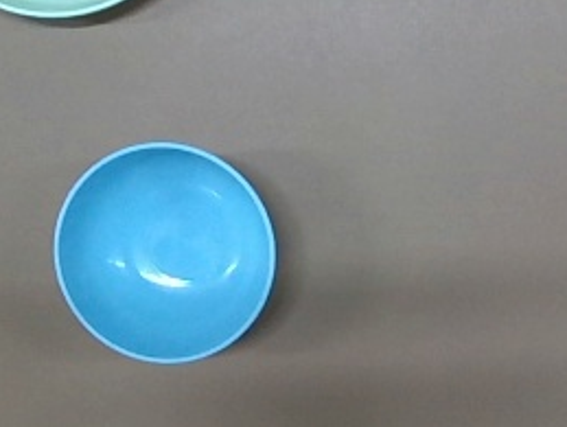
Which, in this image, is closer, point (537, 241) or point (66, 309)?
point (537, 241)

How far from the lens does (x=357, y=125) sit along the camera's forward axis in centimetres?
54.6

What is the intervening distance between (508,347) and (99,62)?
32.7 cm

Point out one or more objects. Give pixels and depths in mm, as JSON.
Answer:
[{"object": "blue bowl", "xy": [165, 250], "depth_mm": 559}]

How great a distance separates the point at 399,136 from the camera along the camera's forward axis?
0.544 metres

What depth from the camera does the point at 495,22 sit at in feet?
1.728

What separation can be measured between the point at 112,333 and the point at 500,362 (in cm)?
25.1

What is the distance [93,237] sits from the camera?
0.539m

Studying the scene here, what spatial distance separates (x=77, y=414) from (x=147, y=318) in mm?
100

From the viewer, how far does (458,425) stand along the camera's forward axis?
564mm

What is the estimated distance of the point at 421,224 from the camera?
1.802 ft

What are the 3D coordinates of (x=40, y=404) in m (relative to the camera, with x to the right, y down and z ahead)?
(-0.165, 0.131, 0.599)

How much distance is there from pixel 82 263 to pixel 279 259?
0.124 m

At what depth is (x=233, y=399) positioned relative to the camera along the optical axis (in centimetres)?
58.1

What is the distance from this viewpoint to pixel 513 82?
1.739ft

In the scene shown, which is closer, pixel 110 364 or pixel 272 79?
pixel 272 79

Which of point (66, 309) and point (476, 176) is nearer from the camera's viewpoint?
point (476, 176)

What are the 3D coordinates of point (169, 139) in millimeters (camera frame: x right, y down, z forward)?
(-73, -49, 563)
